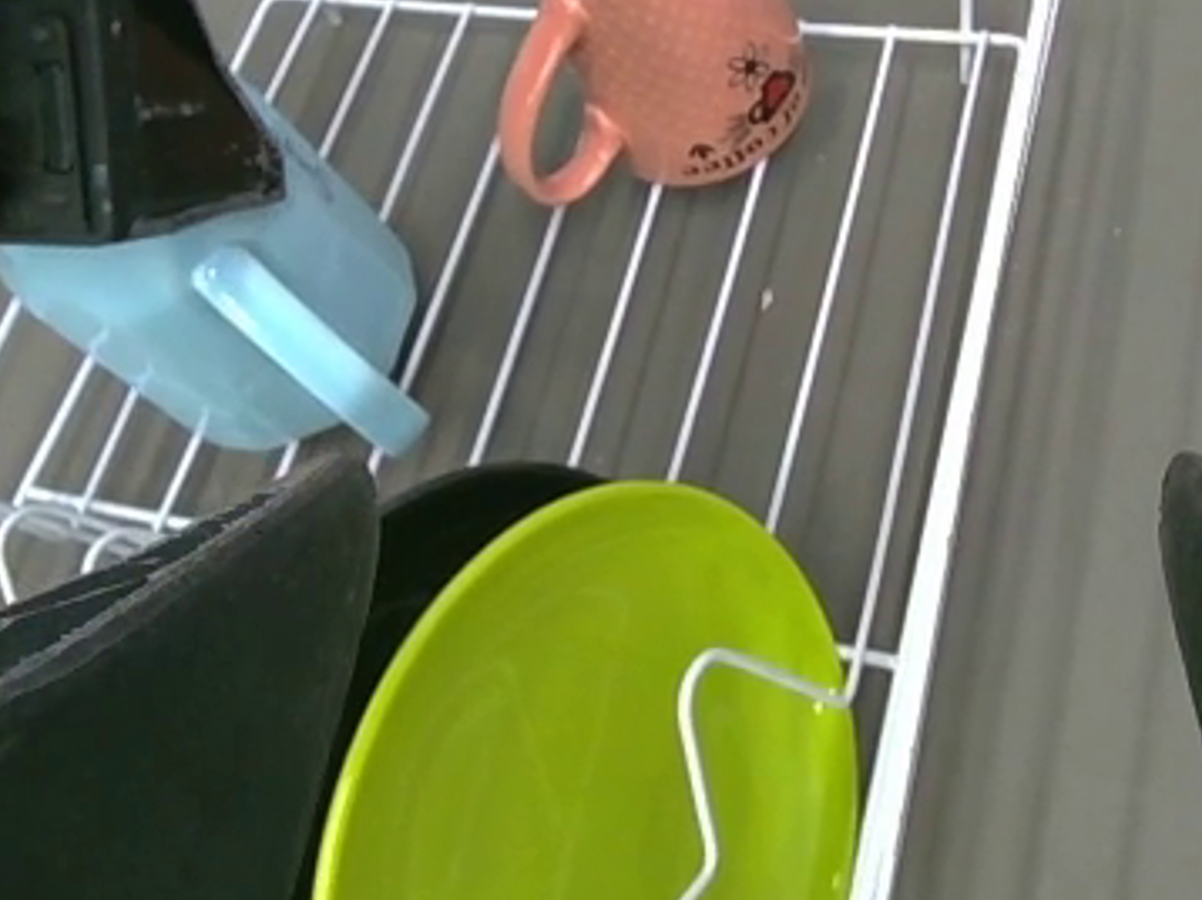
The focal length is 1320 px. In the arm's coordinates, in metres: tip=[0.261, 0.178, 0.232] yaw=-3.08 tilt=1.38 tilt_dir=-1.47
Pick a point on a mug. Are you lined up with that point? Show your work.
Mug: at (659, 5)
Going straight down, the gripper lands at: (931, 786)
Gap right in the image ≈ -0.053 m
Gap up in the image ≈ 0.180 m
Image right, in the arm's axes = (cos(yaw), sin(yaw)) = (cos(-3.08), sin(-3.08)) = (-0.998, -0.062)
Image up, in the arm's axes = (-sin(yaw), cos(yaw)) = (0.062, -0.998)
Move = gap right × image right + gap up × image up = -0.053 × (-0.998, -0.062) + 0.180 × (0.062, -0.998) = (0.064, -0.176) m
Goal = tip + move = (0.261, 0.178) + (0.064, -0.176) = (0.325, 0.002) m
Length of the move = √(0.064² + (-0.176)²) = 0.187 m
Lined up (within 0.02 m)? 0.187 ≥ 0.02, so no
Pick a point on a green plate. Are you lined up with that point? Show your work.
Green plate: at (512, 837)
Going straight down, the gripper lands at: (931, 786)
Gap right in the image ≈ -0.072 m
Gap up in the image ≈ -0.023 m
Image right, in the arm's axes = (cos(yaw), sin(yaw)) = (cos(-3.08), sin(-3.08)) = (-0.998, -0.062)
Image up, in the arm's axes = (-sin(yaw), cos(yaw)) = (0.062, -0.998)
Move = gap right × image right + gap up × image up = -0.072 × (-0.998, -0.062) + (-0.023) × (0.062, -0.998) = (0.070, 0.027) m
Goal = tip + move = (0.261, 0.178) + (0.070, 0.027) = (0.331, 0.205) m
Length of the move = √(0.070² + 0.027²) = 0.075 m
Lined up (within 0.02 m)? 0.075 ≥ 0.02, so no
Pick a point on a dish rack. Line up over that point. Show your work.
Dish rack: at (773, 340)
Going straight down, the gripper lands at: (931, 786)
Gap right in the image ≈ -0.041 m
Gap up in the image ≈ 0.129 m
Image right, in the arm's axes = (cos(yaw), sin(yaw)) = (cos(-3.08), sin(-3.08)) = (-0.998, -0.062)
Image up, in the arm's axes = (-sin(yaw), cos(yaw)) = (0.062, -0.998)
Move = gap right × image right + gap up × image up = -0.041 × (-0.998, -0.062) + 0.129 × (0.062, -0.998) = (0.049, -0.126) m
Goal = tip + move = (0.261, 0.178) + (0.049, -0.126) = (0.310, 0.052) m
Length of the move = √(0.049² + (-0.126)²) = 0.135 m
Lined up already (within 0.02 m)? 0.135 ≥ 0.02, so no
